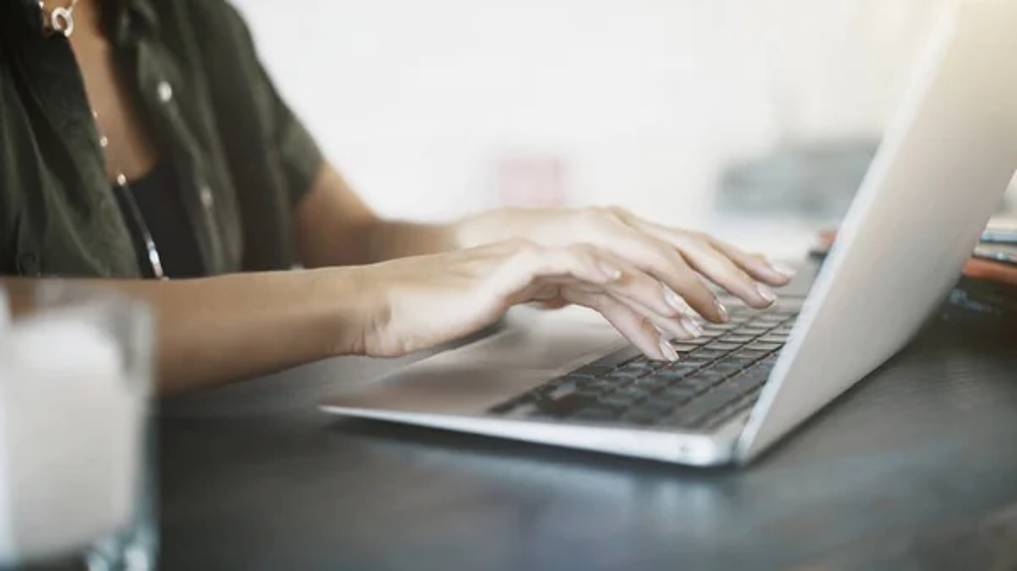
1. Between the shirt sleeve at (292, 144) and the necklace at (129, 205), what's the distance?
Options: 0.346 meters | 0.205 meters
0.205 meters
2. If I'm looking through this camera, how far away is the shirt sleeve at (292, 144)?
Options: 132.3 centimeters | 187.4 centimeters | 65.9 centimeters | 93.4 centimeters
132.3 centimeters
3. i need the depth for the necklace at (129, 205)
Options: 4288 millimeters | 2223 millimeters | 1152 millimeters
1152 millimeters
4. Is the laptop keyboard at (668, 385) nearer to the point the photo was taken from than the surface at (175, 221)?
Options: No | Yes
Yes
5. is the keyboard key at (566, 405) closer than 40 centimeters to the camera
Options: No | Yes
No
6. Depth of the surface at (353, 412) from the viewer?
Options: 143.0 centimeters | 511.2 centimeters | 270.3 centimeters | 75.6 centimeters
75.6 centimeters
